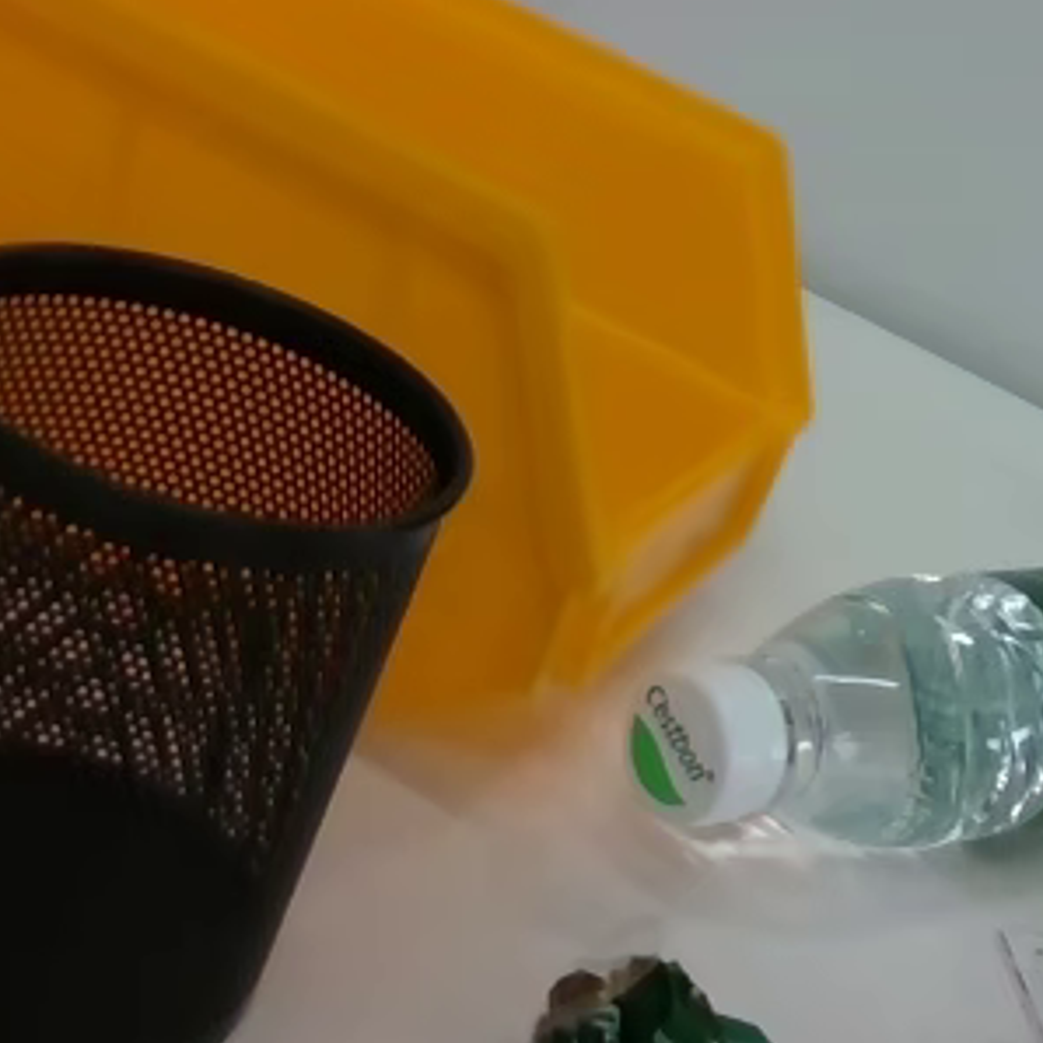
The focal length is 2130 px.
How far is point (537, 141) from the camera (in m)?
0.522
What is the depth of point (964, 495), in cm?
69.8
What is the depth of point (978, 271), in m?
0.832
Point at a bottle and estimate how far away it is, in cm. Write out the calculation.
Location: (943, 708)
Endpoints: (898, 580), (916, 852)
Size in pixels = √((916 - 898)² + (852 - 580)²) = 273 px
Actual size ≈ 6.0 cm
Distance from the camera = focal length × actual size / size in pixels = 2130 × 6.0 / 273 = 46.8 cm
